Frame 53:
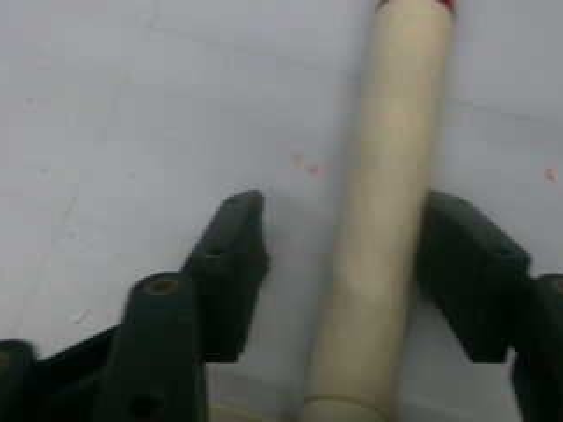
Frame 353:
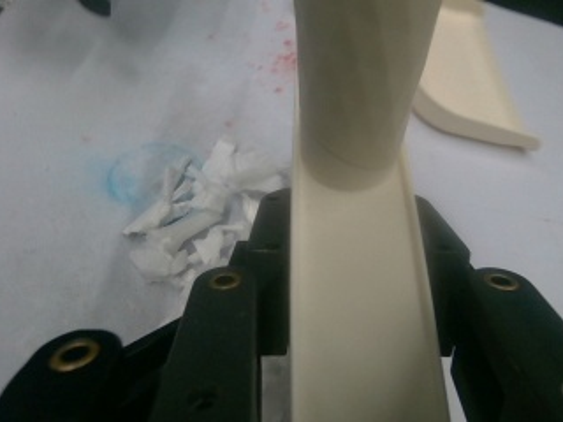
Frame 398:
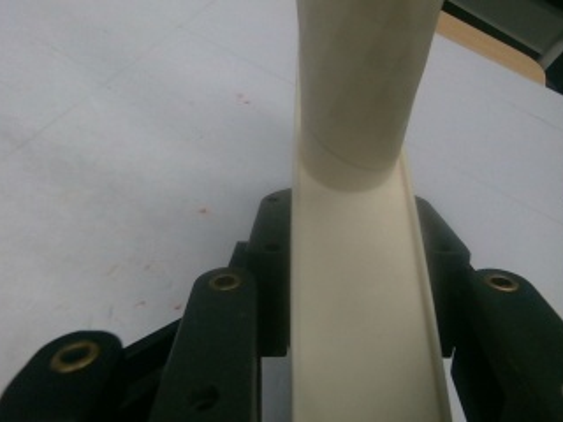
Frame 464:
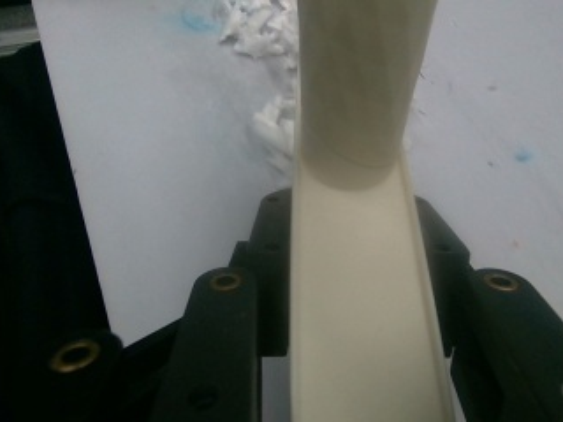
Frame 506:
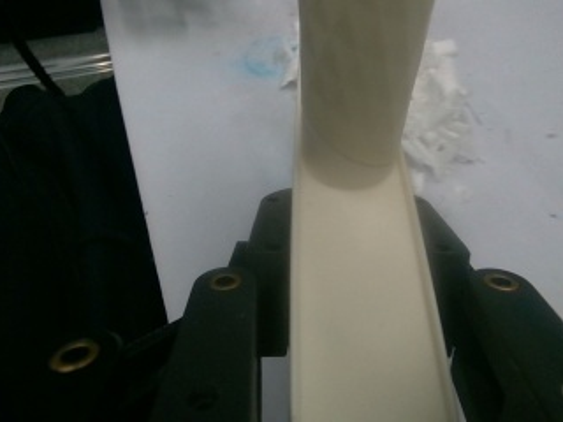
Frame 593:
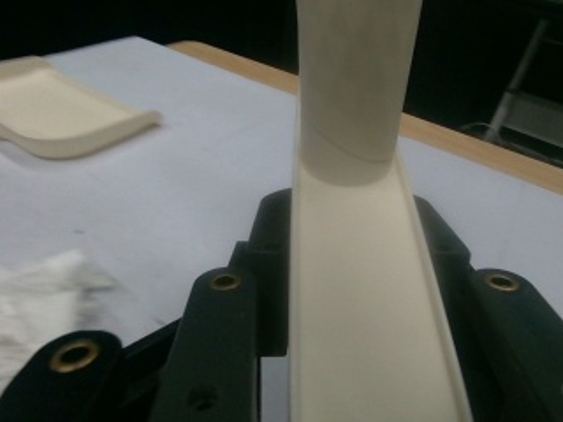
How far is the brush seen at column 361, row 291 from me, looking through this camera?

About 7 cm.

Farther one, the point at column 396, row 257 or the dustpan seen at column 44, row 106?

The dustpan seen at column 44, row 106.

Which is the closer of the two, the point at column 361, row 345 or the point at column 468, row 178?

The point at column 361, row 345.

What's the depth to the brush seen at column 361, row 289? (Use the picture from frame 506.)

About 8 cm.

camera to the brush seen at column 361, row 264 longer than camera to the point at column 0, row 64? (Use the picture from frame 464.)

No.

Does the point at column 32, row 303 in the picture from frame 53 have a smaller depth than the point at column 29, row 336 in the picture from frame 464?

Yes.

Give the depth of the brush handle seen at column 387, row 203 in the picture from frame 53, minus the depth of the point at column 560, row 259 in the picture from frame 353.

-14 cm.

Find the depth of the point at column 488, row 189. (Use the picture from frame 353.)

About 24 cm.

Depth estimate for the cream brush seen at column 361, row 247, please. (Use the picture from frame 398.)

About 8 cm.

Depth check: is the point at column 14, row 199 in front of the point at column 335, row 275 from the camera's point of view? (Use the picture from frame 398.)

No.

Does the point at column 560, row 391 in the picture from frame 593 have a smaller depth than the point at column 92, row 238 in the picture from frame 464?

Yes.

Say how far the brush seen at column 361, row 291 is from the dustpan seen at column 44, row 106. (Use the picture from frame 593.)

About 38 cm.

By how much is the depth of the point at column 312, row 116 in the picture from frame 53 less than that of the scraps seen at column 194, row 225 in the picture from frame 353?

5 cm.

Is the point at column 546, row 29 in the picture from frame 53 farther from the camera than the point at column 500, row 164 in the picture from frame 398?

No.

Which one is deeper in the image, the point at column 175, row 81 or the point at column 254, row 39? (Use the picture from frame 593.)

The point at column 254, row 39.

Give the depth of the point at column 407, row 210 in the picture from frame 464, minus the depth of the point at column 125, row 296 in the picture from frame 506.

-12 cm.

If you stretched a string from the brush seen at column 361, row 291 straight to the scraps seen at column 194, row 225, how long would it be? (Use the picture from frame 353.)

About 11 cm.

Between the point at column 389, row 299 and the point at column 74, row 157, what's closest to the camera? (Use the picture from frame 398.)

The point at column 389, row 299.

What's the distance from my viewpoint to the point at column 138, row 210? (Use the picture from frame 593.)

About 26 cm.

